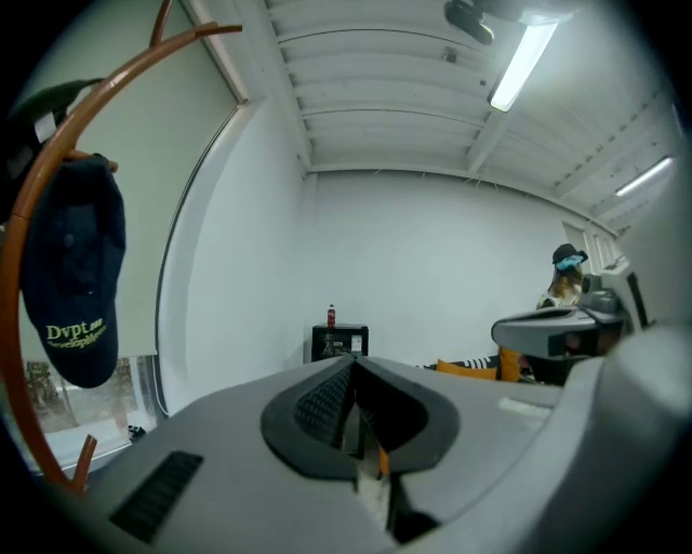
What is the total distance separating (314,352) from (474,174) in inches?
98.38

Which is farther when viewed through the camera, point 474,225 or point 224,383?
point 474,225

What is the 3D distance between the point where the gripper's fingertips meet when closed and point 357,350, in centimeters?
103.3

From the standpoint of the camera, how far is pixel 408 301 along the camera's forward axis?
1.473 m

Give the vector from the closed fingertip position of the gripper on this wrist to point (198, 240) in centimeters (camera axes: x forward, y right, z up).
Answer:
(41.9, -63.2, 20.5)

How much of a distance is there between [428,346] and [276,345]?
1.350 meters

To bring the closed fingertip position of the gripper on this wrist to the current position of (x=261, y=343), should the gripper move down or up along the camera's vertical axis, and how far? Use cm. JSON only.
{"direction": "down", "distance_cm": 39.6}

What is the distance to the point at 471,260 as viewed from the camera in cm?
148.9

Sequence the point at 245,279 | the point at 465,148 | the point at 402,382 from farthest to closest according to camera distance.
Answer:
the point at 465,148, the point at 245,279, the point at 402,382

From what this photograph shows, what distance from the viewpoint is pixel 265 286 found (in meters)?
1.070

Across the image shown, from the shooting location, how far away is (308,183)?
66.86 inches

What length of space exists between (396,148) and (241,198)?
5.566 ft

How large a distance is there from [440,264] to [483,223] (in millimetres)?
832

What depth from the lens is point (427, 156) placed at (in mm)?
1543

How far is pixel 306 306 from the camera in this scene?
152.4 cm

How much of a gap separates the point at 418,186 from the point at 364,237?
920mm

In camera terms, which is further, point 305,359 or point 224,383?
point 305,359

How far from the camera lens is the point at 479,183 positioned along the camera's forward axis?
1626mm

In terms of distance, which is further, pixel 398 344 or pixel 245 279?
pixel 398 344

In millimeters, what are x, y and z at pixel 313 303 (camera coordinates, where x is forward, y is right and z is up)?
(1527, -341, -252)

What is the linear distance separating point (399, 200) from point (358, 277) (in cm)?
96.6

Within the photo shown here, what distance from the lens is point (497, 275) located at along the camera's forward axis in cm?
144.2

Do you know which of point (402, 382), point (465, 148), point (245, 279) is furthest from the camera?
point (465, 148)

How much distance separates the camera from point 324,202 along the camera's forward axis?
1701 millimetres

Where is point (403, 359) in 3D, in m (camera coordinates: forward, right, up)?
(1.382, 0.512, -0.769)

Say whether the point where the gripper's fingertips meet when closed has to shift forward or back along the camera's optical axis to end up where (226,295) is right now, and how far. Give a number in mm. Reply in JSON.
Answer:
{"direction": "forward", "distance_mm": 596}

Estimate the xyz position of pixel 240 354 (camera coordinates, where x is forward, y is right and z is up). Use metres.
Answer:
(0.773, -0.609, -0.436)
